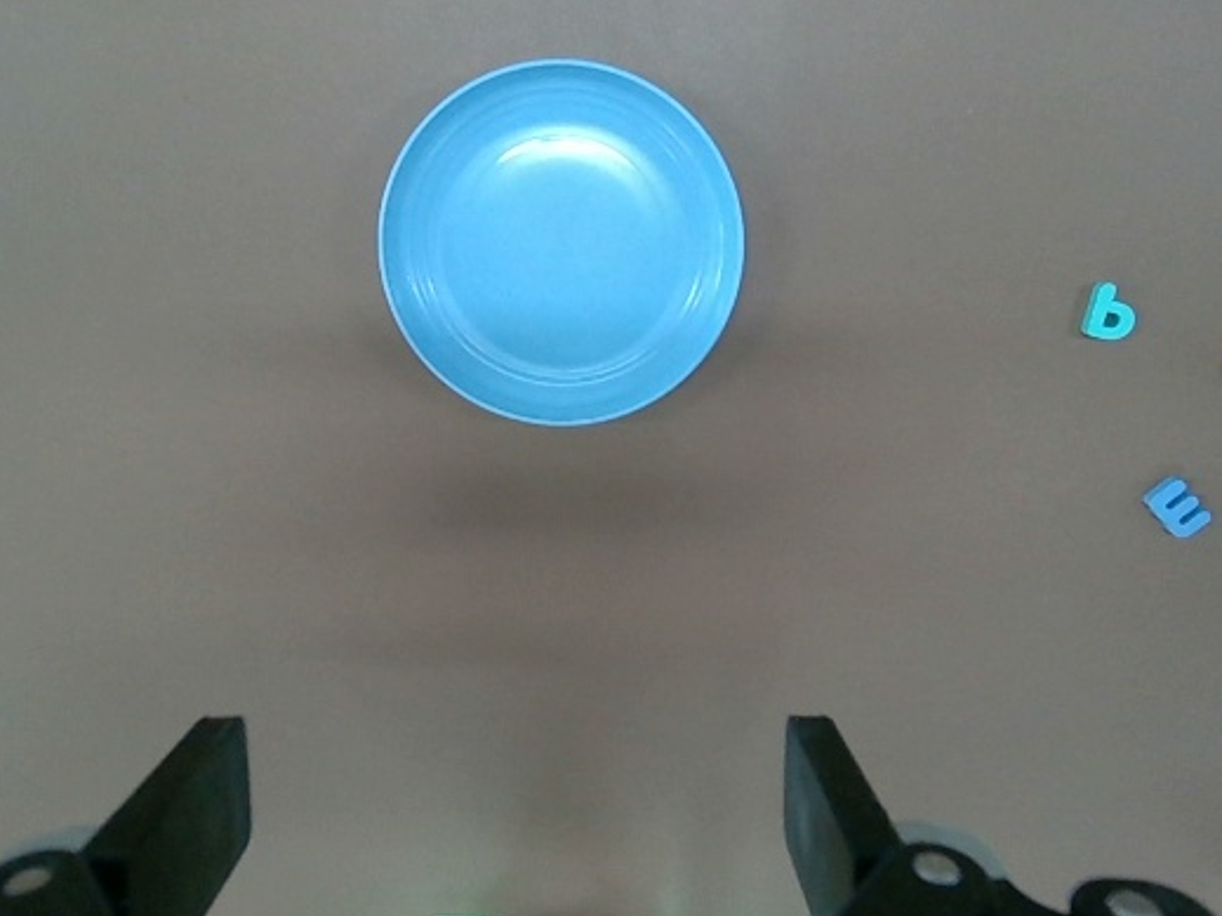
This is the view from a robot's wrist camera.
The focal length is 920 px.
1. Set the gripper width for the blue plate located at <561, 229>: how wide is it? Answer in a sentence.
The width across the blue plate located at <561, 229> works out to 19.6 centimetres.
2. Guess how far the blue plate located at <561, 229> is from the lens. Answer in a sentence.
The scene depth at the blue plate located at <561, 229> is 50.8 centimetres.
